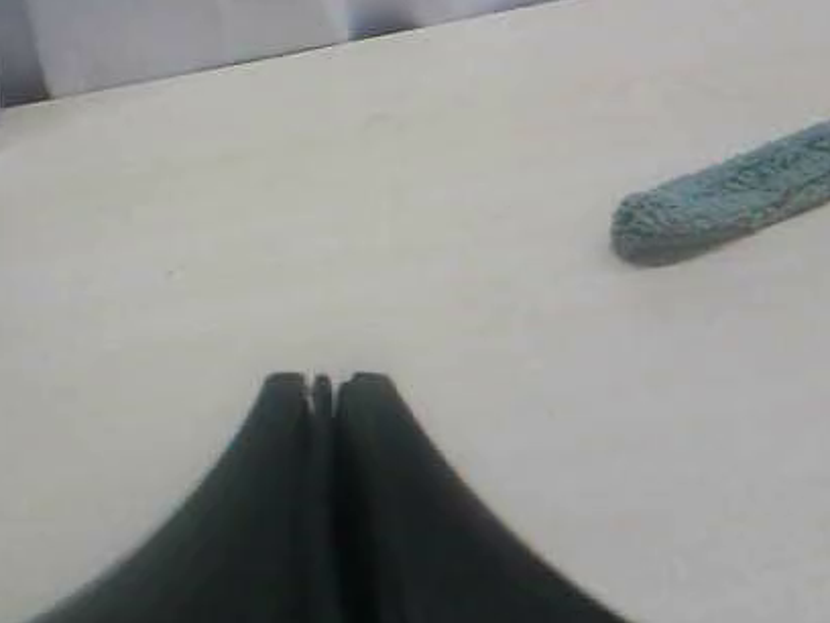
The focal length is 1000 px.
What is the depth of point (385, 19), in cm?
67.4
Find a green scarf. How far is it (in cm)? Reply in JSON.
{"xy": [794, 180], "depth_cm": 44.3}
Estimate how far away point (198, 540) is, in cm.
7.7
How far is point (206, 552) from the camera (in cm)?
7.5
